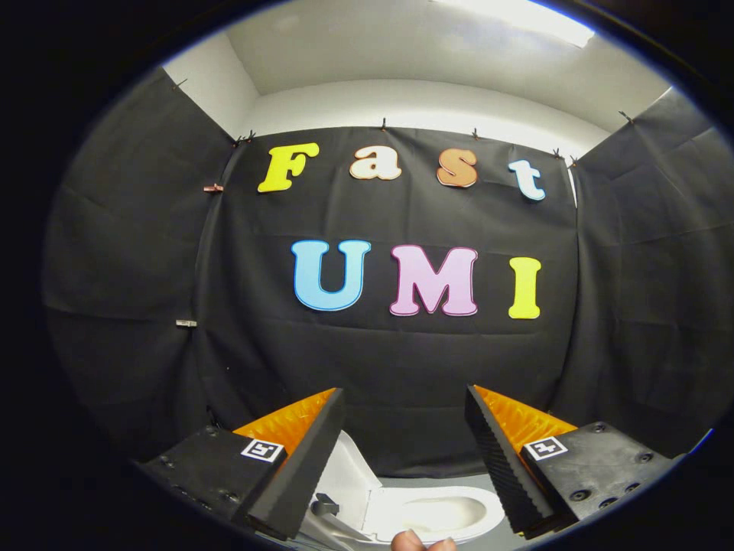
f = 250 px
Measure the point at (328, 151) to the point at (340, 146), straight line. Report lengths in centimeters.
7.0 cm
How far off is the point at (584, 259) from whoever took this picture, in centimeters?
93.4 cm
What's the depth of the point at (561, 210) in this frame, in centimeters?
102.6 cm
